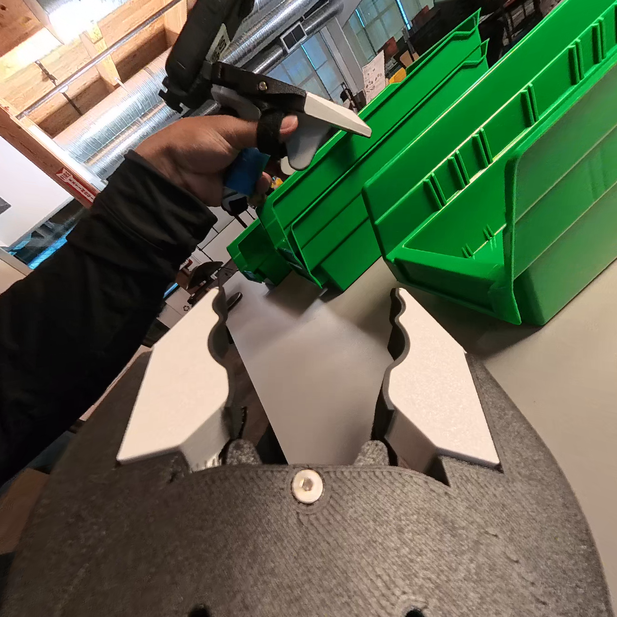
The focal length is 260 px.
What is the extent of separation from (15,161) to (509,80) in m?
4.923

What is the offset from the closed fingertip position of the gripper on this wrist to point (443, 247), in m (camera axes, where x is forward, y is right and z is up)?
(0.042, 0.103, 0.031)

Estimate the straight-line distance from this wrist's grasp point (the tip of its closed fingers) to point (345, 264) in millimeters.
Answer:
154

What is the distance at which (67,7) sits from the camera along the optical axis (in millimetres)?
1757

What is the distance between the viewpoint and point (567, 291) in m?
0.135

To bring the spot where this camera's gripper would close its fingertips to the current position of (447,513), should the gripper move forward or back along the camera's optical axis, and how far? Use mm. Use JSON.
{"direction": "back", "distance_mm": 105}

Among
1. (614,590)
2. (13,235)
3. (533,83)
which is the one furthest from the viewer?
(13,235)

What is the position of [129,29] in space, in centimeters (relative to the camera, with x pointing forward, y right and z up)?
(330.9, -228.2, 357.2)

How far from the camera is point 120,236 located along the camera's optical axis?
244mm

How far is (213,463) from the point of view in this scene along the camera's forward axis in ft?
0.235

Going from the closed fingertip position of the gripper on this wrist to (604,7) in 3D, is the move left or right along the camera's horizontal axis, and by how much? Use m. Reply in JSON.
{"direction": "right", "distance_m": 0.207}

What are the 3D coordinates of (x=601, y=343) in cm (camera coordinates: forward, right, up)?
(12.1, 13.7, -1.6)

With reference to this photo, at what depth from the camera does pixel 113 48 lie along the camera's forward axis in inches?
113.86

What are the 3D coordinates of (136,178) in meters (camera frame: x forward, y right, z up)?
(0.242, -0.161, 0.121)

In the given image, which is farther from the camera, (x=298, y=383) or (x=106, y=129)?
(x=106, y=129)

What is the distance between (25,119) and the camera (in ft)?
9.789

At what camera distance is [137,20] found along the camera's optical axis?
329.5 cm

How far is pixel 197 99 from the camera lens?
0.250 meters

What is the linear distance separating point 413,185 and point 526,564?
0.192 metres

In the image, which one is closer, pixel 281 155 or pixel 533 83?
pixel 533 83

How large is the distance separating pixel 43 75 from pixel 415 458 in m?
5.155

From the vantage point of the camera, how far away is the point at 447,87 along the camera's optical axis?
0.261 metres

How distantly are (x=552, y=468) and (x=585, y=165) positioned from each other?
12.2cm

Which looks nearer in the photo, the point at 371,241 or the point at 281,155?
the point at 281,155

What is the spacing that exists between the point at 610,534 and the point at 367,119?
310mm

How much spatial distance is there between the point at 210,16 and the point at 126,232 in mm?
196

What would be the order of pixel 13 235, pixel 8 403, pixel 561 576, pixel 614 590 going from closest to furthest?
pixel 561 576, pixel 614 590, pixel 8 403, pixel 13 235
